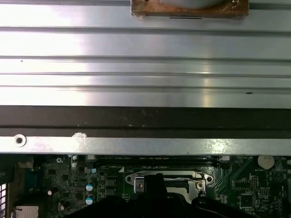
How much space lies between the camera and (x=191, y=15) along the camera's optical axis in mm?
249

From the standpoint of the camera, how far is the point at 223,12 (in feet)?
0.806

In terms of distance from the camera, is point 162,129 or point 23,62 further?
point 23,62

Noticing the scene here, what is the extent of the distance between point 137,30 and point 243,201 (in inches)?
9.92

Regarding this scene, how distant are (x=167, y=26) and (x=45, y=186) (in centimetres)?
25.1

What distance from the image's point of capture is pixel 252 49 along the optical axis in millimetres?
256

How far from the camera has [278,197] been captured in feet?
0.716

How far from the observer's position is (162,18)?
0.251 m

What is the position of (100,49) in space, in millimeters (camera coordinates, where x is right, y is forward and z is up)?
(-61, 248, 81)

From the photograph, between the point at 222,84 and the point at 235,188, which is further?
the point at 222,84

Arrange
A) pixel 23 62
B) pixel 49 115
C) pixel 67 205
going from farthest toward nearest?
1. pixel 23 62
2. pixel 67 205
3. pixel 49 115

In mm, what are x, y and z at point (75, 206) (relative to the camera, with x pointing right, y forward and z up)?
(-81, 210, -113)

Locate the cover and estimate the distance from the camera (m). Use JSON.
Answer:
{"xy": [137, 183], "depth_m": 0.210}

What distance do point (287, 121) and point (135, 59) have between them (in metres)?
0.205

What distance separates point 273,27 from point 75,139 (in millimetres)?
304

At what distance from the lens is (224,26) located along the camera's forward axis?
254 mm

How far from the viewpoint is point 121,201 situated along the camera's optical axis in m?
0.104

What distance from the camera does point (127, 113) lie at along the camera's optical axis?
0.228 ft
